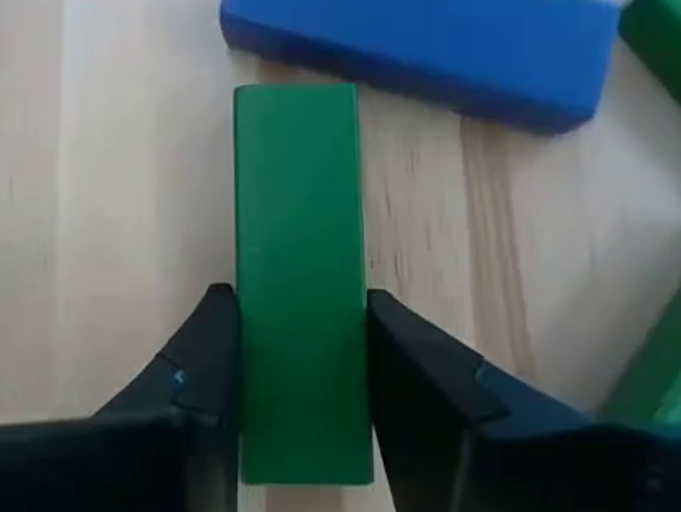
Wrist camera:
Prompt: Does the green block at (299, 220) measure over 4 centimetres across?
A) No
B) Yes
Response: A

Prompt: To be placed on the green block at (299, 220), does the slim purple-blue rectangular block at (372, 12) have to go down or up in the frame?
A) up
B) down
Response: B

